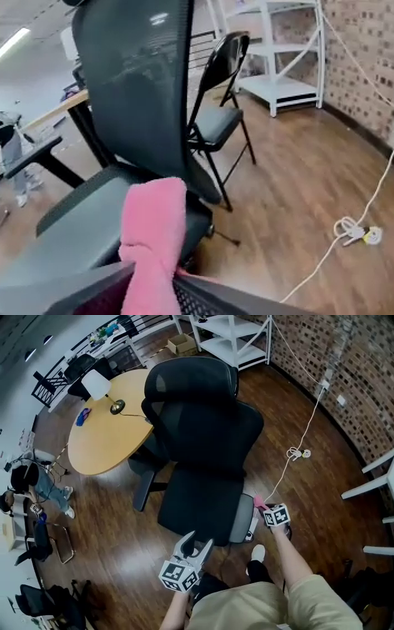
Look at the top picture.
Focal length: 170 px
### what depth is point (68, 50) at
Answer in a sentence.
Point (68, 50) sits 707 mm from the camera.

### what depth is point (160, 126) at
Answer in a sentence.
Point (160, 126) sits 305 mm from the camera.

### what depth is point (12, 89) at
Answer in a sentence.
Point (12, 89) sits 2744 mm from the camera.

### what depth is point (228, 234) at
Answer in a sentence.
Point (228, 234) sits 765 mm from the camera.

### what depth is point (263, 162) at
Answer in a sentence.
Point (263, 162) sits 1150 mm from the camera.

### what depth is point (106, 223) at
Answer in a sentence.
Point (106, 223) sits 373 mm from the camera.

